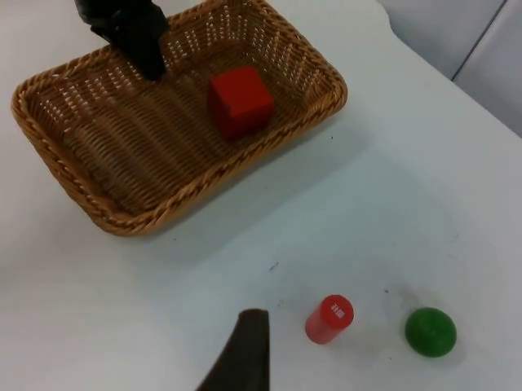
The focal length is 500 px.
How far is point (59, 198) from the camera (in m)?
0.479
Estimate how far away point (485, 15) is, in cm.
58.0
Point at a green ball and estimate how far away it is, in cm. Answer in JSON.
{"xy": [431, 331], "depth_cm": 43.0}
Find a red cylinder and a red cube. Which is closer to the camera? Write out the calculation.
Red cylinder: at (330, 320), depth ≈ 39.9 cm
Red cube: at (241, 101), depth ≈ 48.1 cm
Comparison: 39.9 < 48.1
Closer to the camera: red cylinder
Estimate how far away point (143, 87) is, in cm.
53.1
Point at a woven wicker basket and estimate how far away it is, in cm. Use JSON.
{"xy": [188, 195], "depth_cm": 43.7}
